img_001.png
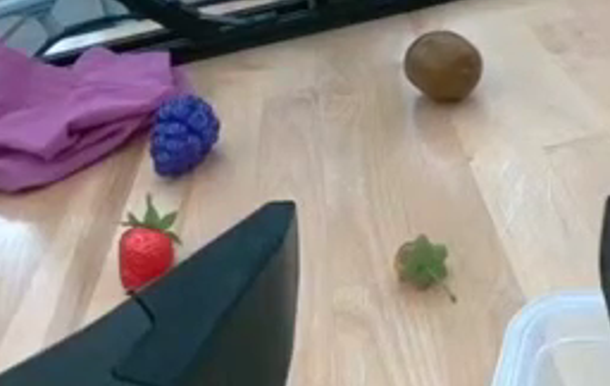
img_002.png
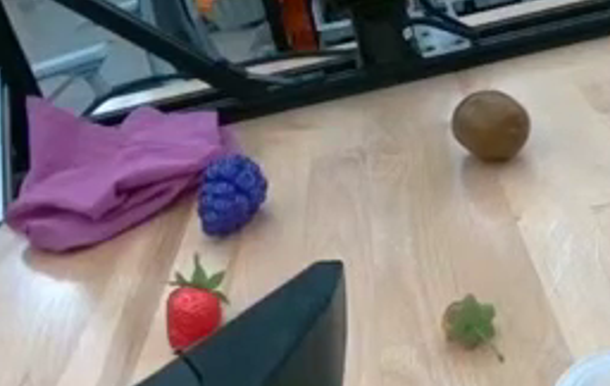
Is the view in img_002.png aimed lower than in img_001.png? no
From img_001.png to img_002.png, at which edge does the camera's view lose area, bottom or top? bottom
